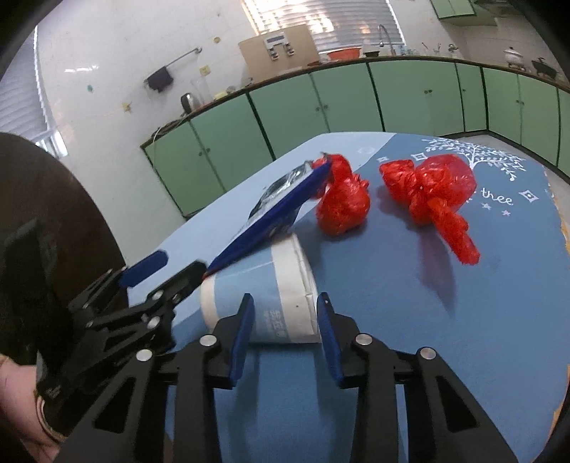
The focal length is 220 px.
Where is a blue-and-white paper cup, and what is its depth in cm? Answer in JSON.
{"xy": [271, 296], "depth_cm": 12.2}
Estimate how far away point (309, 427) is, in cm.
9.5
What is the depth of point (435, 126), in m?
1.322
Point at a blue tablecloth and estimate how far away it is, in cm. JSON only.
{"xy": [463, 321], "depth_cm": 10.4}
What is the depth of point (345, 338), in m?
0.078
